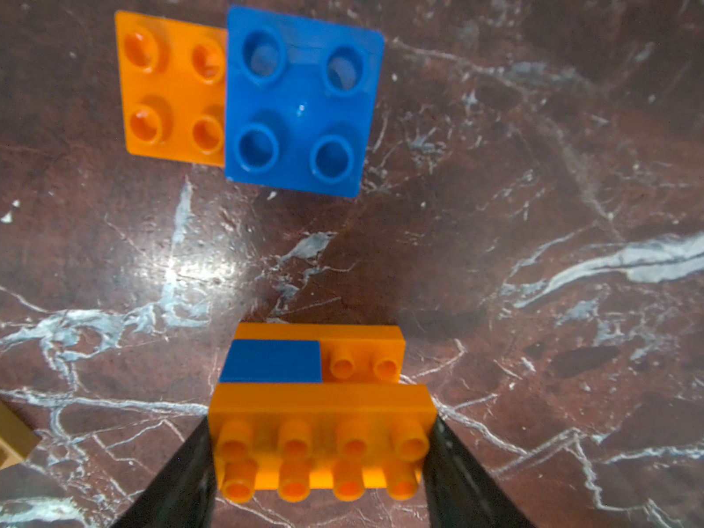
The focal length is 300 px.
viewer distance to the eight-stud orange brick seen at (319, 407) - 0.08m
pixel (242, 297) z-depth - 0.11m
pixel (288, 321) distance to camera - 0.12m
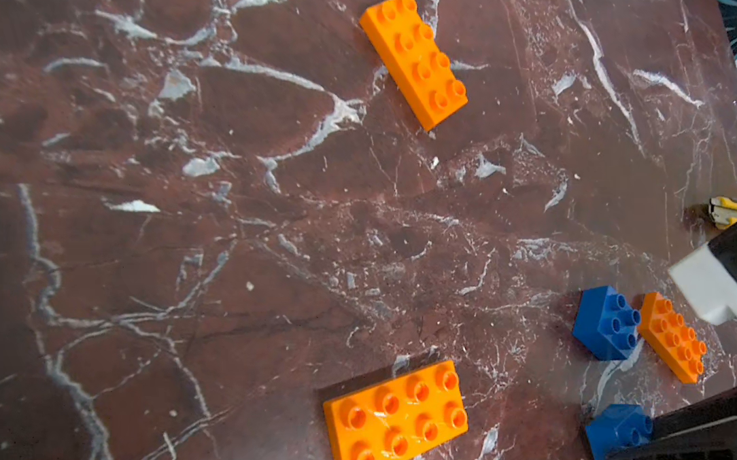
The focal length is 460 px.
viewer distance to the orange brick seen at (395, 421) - 0.19m
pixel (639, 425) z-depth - 0.24m
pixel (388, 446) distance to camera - 0.18m
